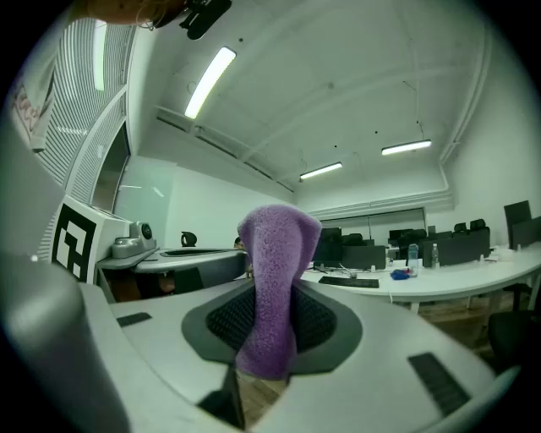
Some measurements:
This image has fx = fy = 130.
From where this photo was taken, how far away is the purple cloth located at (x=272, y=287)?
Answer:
It's about 0.086 metres away.
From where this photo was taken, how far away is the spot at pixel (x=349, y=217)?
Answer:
It's about 4.025 metres away.
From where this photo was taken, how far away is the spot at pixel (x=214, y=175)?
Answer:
It's about 2.896 metres away.
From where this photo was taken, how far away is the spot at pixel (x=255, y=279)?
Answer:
It's about 0.095 metres away.
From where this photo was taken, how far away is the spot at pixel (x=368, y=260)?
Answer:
It's about 1.093 metres away.
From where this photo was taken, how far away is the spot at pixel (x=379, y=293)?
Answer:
It's about 0.558 metres away.
